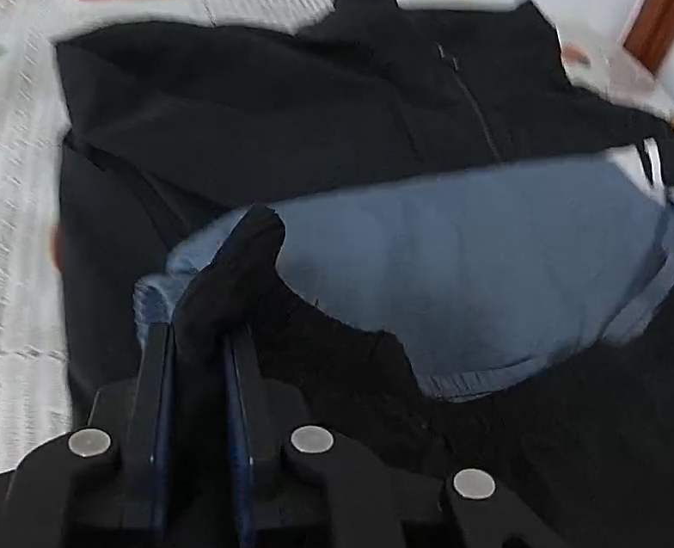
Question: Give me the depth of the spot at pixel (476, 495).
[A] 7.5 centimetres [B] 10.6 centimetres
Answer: [A] 7.5 centimetres

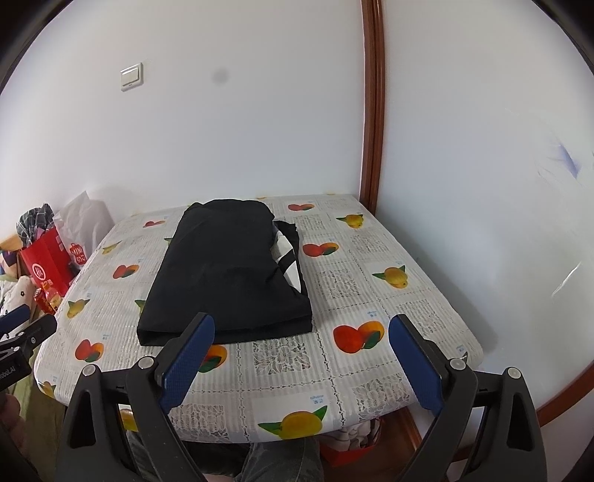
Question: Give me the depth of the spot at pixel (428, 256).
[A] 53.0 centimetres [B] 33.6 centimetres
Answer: [A] 53.0 centimetres

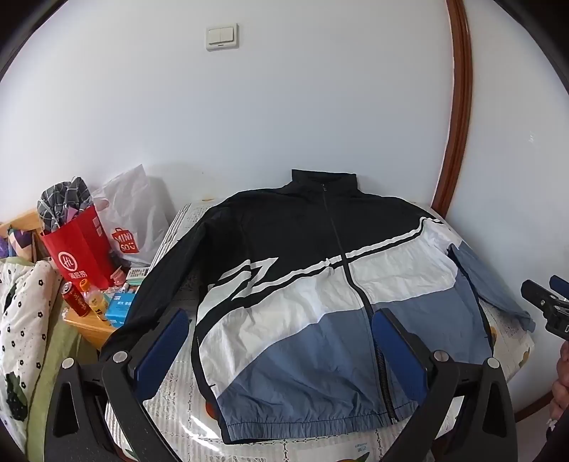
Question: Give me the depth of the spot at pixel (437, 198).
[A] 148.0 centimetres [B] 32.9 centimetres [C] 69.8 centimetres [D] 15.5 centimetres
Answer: [C] 69.8 centimetres

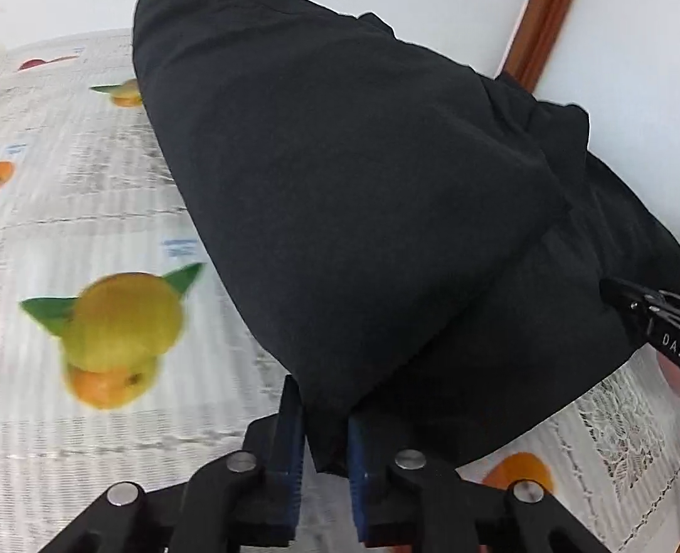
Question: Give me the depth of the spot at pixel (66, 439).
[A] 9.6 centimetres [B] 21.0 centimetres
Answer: [A] 9.6 centimetres

